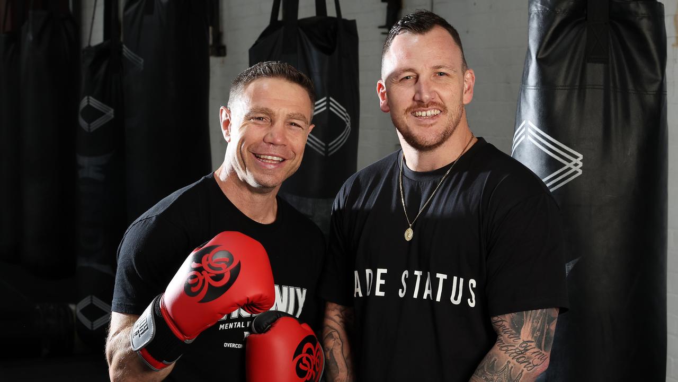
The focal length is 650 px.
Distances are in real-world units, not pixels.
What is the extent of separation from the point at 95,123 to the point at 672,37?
9.11ft

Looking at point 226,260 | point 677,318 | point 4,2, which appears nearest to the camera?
point 226,260

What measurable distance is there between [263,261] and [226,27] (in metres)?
3.61

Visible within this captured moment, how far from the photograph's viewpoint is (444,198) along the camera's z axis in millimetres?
1572

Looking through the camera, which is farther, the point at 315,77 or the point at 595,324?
the point at 315,77

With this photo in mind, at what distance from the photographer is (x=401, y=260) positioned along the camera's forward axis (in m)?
1.59

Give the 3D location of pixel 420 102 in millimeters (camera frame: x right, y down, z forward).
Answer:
(198, -214, 1570)

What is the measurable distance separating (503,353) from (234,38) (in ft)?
12.3

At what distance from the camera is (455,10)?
11.0 feet

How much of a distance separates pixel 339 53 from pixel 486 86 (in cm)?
85

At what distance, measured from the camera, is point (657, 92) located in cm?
188

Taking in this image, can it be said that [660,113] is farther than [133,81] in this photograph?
No

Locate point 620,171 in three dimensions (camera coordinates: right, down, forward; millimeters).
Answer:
(817, -58, 1879)

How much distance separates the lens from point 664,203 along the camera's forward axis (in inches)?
77.0

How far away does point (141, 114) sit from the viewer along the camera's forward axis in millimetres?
3018

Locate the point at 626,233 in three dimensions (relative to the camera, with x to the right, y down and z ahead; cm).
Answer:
(84, 12, 189)

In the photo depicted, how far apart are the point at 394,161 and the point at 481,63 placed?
1.67 metres

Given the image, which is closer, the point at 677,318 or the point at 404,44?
the point at 404,44

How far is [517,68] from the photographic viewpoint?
3.10 metres

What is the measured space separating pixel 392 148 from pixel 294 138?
212cm

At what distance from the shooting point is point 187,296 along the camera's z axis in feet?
4.55

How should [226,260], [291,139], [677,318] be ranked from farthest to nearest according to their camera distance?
1. [677,318]
2. [291,139]
3. [226,260]

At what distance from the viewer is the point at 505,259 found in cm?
144
